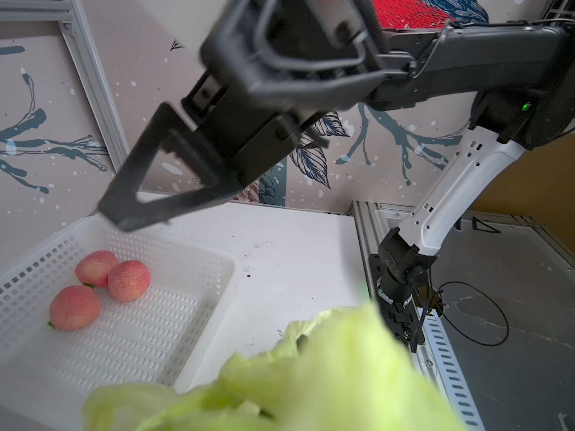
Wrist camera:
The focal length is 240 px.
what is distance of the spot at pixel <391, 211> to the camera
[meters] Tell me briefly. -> About 0.748m from the camera.
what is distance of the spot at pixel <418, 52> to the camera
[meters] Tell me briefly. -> About 0.191m from the camera.
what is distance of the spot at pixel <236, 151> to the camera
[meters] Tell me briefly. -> About 0.155m from the camera.
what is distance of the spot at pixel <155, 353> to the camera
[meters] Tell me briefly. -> About 0.401m from the camera.
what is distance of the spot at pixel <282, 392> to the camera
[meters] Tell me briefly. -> About 0.069m from the camera.
